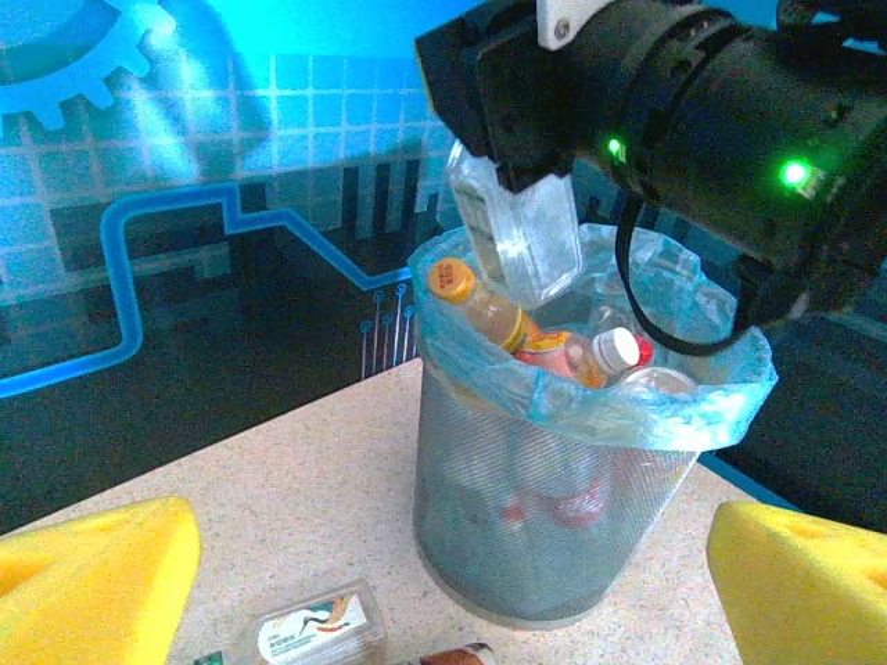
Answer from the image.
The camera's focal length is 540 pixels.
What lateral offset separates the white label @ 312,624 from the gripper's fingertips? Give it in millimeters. Left: 102 mm.
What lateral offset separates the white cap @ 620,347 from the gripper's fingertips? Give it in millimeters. Right: 117 mm.
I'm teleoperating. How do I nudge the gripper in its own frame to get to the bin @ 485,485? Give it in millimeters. Right: 26 mm / down: 211 mm / forward: 238 mm.
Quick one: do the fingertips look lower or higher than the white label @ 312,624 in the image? Higher.
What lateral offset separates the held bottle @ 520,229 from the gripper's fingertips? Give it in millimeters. Right: 30 mm.
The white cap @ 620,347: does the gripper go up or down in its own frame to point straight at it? Down.
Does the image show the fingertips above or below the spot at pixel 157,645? Above.
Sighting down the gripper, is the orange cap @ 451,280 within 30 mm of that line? Nope.
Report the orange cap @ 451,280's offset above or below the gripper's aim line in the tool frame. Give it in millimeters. Down: 64 mm.
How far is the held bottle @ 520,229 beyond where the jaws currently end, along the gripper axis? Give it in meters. 0.172 m.
